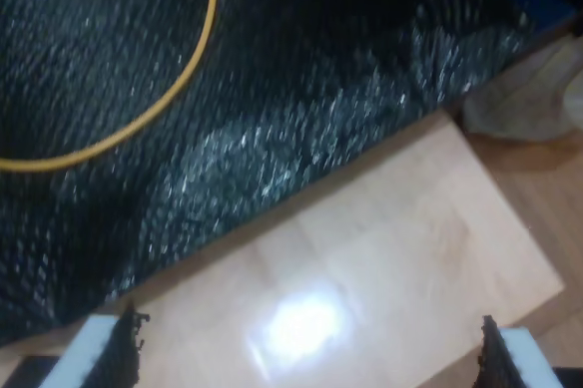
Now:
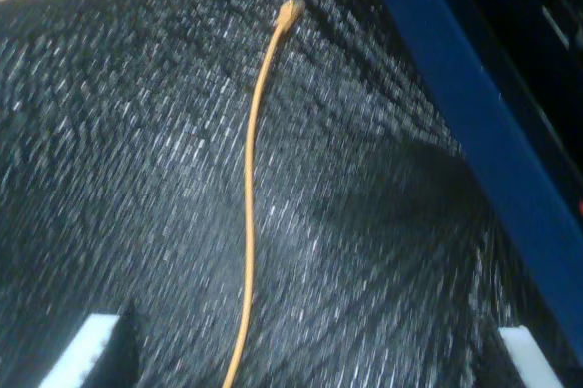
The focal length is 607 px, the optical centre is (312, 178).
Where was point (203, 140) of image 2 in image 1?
out of view
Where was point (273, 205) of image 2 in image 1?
out of view
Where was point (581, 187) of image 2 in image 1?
out of view
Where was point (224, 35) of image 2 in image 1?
out of view
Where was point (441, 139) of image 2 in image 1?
out of view
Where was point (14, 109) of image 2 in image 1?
out of view
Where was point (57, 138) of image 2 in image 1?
out of view
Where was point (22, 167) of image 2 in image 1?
out of view
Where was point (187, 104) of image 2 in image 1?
out of view
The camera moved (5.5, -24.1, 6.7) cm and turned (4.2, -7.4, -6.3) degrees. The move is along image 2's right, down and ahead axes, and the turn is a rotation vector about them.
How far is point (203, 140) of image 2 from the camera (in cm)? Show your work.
Match in image 1: out of view, so can't triangulate
Depth ≈ 52.9 cm
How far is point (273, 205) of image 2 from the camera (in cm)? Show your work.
Match in image 1: out of view, so can't triangulate
Depth ≈ 51.1 cm
